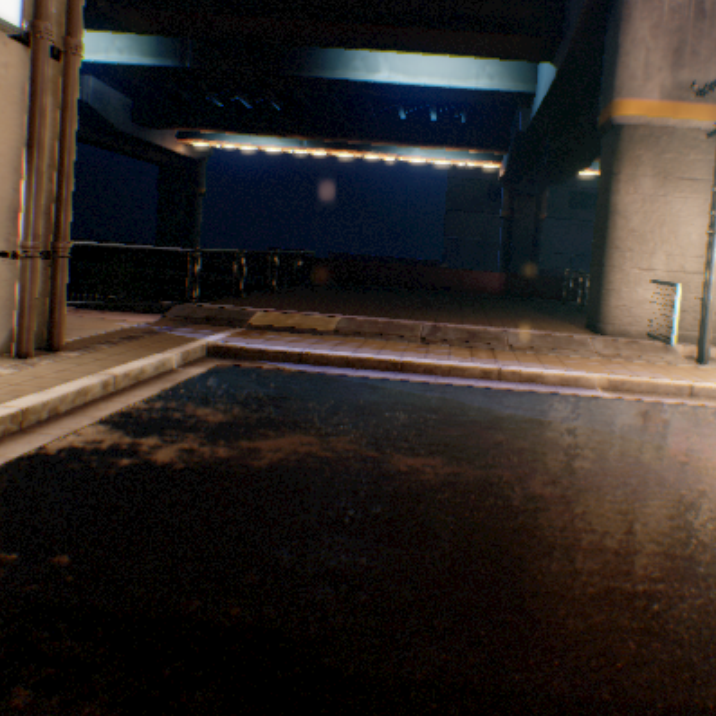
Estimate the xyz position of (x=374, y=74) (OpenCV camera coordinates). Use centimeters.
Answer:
(63, -1056, 2039)

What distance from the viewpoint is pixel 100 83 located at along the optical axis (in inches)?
1205

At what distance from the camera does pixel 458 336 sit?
10.6 m

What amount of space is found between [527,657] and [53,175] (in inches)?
311

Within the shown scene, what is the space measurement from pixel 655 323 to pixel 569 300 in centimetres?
831

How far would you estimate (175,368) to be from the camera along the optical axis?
8.26 m

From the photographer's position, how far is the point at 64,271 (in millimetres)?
7882

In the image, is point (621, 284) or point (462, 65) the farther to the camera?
point (462, 65)

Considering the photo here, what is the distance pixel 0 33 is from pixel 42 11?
51 cm

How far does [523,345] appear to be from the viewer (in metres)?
10.3

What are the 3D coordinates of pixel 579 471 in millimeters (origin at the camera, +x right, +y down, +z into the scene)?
(2002, 1003, 5115)

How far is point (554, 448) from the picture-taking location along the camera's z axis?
5.71 m

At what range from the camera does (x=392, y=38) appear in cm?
1585

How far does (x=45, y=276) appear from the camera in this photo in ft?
26.7

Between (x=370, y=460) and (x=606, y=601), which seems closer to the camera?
(x=606, y=601)

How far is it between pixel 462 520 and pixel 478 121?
30.5m

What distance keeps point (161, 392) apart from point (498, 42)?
13740 millimetres

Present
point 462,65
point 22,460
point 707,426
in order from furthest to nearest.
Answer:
1. point 462,65
2. point 707,426
3. point 22,460

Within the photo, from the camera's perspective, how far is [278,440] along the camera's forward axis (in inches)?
223

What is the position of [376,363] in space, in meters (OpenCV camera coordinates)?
(0.33, 0.05, 8.79)

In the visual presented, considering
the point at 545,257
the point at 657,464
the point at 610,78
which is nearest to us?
the point at 657,464

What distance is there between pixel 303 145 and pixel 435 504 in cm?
3677
